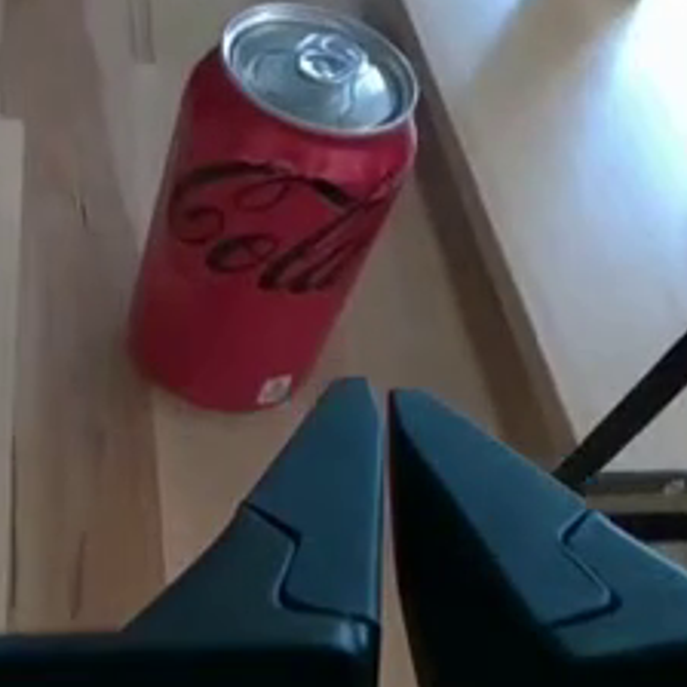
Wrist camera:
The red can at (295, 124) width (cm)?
around 5.9 centimeters

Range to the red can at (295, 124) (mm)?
around 248 millimeters

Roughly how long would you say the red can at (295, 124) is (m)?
around 0.130 meters

